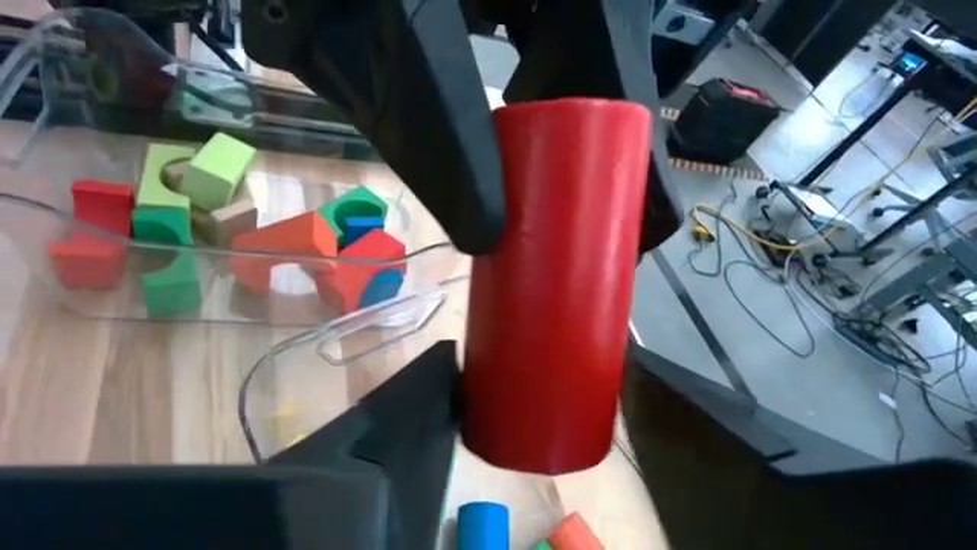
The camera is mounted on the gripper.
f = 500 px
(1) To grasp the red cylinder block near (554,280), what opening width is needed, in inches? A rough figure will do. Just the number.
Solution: 1
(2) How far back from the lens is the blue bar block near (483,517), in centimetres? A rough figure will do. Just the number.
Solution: 27
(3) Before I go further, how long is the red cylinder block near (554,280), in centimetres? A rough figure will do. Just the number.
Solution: 6
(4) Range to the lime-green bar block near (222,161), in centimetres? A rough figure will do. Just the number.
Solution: 36
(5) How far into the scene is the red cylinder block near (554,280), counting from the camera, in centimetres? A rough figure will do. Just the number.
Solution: 8
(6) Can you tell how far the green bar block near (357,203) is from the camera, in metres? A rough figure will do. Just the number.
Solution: 0.39
